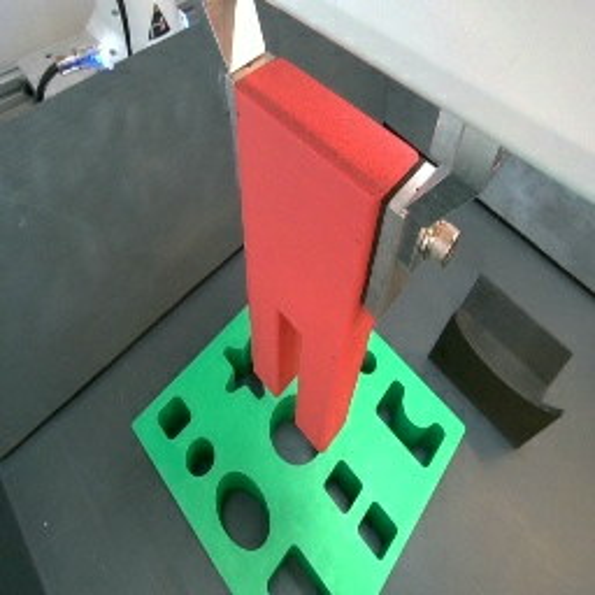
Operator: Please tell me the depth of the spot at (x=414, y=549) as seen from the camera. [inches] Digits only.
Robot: 14.0
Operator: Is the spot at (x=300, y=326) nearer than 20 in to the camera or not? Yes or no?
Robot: Yes.
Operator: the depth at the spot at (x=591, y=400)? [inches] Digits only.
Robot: 17.1
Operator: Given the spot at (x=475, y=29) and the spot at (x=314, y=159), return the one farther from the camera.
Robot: spot at (x=314, y=159)
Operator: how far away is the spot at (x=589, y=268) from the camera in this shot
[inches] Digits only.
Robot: 19.4
